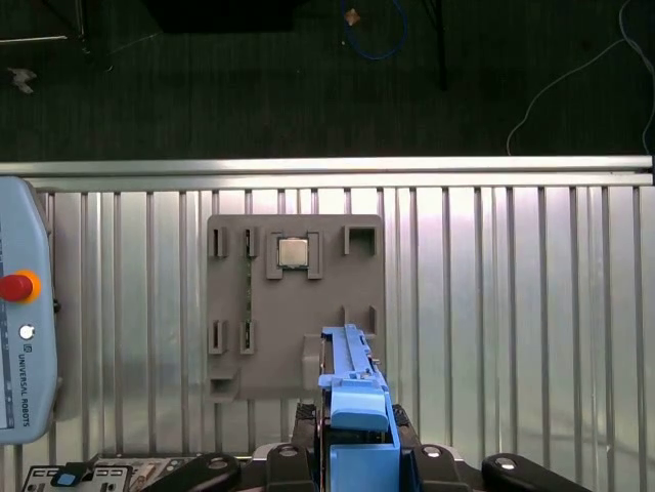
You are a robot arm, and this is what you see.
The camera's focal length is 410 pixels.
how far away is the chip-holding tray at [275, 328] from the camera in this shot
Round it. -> roughly 48 centimetres
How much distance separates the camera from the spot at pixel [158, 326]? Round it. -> roughly 48 centimetres
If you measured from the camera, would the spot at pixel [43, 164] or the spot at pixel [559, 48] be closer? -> the spot at pixel [43, 164]
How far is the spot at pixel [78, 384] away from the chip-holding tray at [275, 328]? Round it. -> roughly 25 centimetres
